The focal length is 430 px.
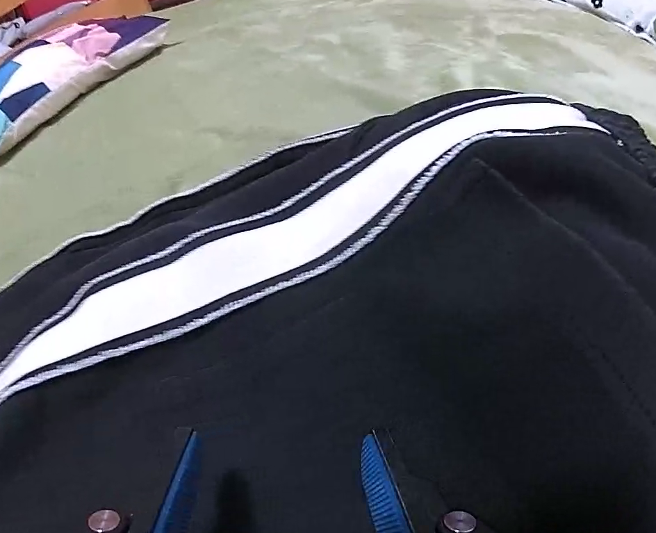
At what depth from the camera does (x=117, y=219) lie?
11.22 inches

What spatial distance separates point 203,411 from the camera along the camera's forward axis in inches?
6.03

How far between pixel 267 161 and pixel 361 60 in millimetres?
250

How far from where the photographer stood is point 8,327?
0.189 metres

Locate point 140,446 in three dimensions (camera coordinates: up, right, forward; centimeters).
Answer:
(-7.0, -7.4, 14.6)

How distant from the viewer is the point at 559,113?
0.177 m

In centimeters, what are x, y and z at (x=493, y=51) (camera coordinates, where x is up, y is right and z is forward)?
(24.5, 18.7, 41.1)

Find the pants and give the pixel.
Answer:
(481, 310)

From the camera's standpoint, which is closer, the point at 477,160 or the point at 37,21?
the point at 477,160

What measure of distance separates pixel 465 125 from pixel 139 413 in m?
0.189

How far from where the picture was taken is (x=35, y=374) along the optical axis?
163 millimetres

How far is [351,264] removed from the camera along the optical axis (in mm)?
182

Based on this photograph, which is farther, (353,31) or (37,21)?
(37,21)

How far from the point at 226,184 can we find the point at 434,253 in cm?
11.9

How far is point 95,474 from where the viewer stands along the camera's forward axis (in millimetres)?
139

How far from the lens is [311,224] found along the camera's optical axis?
0.199 meters

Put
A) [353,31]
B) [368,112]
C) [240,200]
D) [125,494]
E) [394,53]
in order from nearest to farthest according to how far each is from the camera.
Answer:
[125,494] → [240,200] → [368,112] → [394,53] → [353,31]

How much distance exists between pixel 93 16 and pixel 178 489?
1041 millimetres
